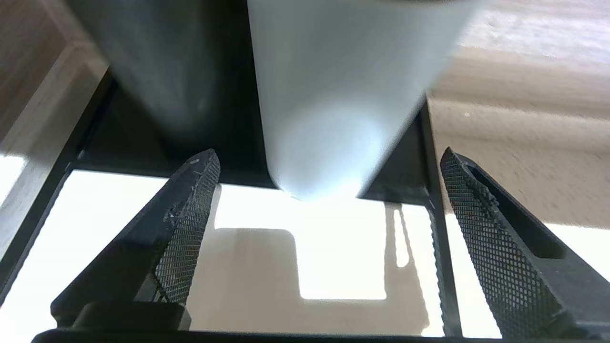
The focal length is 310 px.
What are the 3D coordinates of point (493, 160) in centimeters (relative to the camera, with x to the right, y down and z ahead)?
(16.6, -1.4, 26.9)

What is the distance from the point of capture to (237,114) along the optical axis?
6.48 inches

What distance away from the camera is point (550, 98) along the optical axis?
25.0 cm

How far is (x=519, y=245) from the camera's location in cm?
7.2

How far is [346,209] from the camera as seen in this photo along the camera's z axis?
16.6cm

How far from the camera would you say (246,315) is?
0.453 ft

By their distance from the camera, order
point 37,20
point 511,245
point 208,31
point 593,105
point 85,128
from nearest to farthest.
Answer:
point 511,245
point 208,31
point 85,128
point 37,20
point 593,105

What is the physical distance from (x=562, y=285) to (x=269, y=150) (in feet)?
0.39

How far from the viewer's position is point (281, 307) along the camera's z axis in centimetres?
14.1

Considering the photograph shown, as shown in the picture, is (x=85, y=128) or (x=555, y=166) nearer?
(x=85, y=128)

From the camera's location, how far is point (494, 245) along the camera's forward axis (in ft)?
0.26

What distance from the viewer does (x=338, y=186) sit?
0.494 feet

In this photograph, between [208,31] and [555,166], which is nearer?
[208,31]

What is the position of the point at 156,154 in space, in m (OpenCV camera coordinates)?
(-0.083, -0.012, 0.174)

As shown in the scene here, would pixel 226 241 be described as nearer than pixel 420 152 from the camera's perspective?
Yes

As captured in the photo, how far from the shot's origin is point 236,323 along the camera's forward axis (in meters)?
0.14

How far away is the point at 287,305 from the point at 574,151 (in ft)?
0.98

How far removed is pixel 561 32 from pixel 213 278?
265mm

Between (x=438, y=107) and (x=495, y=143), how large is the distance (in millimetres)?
68

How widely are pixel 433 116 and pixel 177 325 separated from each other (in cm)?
25.9

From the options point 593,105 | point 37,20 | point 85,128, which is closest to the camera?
point 85,128

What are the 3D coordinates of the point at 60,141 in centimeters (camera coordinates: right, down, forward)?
(-16.8, -2.4, 21.3)

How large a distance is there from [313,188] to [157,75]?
8.5 cm
